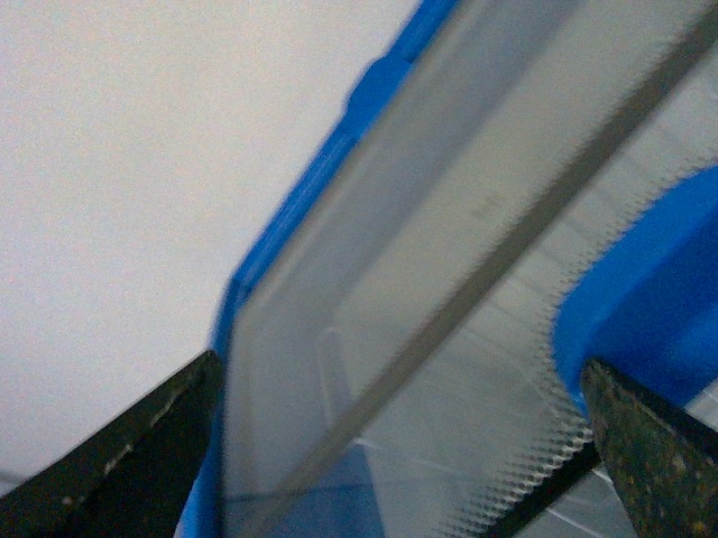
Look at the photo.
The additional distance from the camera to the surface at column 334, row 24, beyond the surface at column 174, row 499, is 12.1 in.
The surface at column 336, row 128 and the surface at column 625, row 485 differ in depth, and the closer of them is the surface at column 625, row 485.
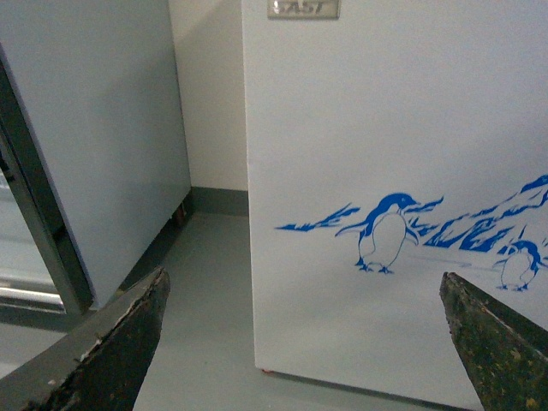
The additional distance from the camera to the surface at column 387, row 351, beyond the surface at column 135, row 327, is 17.5 in.
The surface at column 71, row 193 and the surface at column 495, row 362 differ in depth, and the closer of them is the surface at column 495, row 362.
